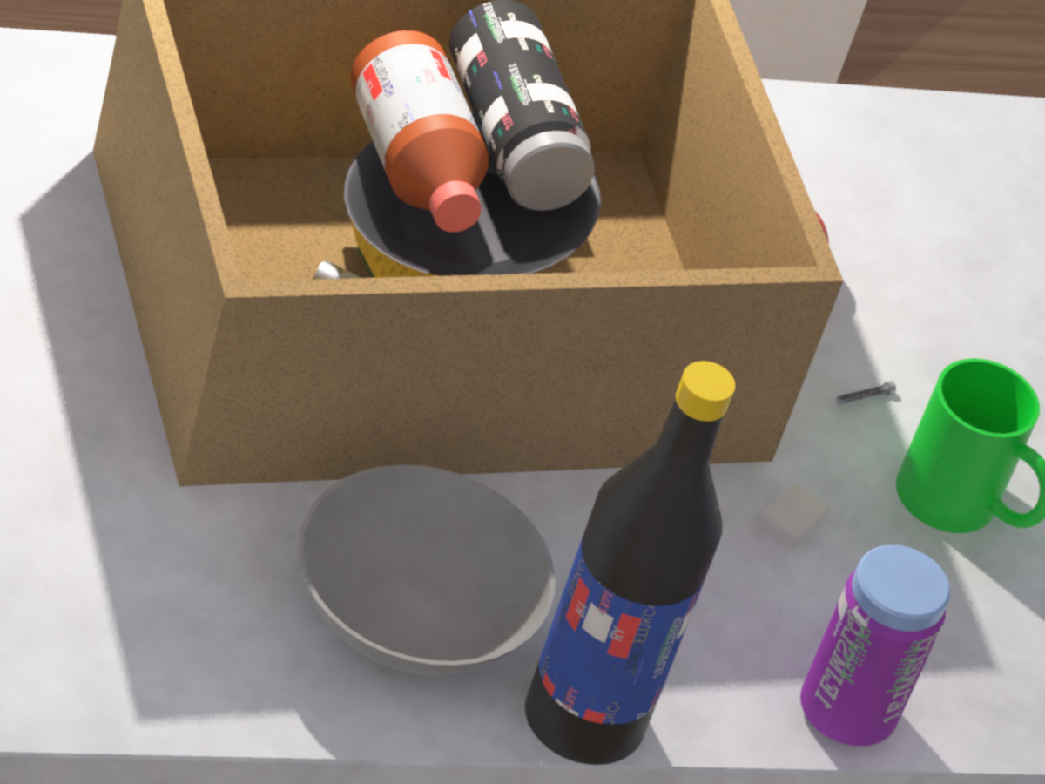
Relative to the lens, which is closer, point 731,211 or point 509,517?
point 509,517

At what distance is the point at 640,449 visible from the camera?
268.0cm

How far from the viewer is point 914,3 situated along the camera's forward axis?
439.8cm

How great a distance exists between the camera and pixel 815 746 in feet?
8.405

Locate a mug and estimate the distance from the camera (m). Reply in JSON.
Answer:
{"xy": [972, 449], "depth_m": 2.659}

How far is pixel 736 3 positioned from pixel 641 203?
1.328 m

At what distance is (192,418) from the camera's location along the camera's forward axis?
8.381 feet

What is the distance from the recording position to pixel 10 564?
2519 mm

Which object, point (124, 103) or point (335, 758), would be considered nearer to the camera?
point (335, 758)

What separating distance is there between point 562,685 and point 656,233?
469 millimetres

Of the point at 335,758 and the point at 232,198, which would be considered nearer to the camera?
the point at 335,758

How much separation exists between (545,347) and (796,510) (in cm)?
21.6

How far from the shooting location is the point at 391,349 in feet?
8.352

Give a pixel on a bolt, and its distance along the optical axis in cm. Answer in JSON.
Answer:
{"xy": [867, 393], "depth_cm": 277.8}

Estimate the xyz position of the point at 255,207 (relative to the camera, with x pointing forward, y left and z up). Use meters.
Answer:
(2.774, 0.178, 0.123)

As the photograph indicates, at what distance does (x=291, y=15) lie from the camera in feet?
8.911

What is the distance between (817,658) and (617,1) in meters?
0.497

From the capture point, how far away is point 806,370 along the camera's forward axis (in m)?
2.661

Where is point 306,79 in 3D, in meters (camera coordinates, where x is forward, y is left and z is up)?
(2.764, 0.143, 0.207)
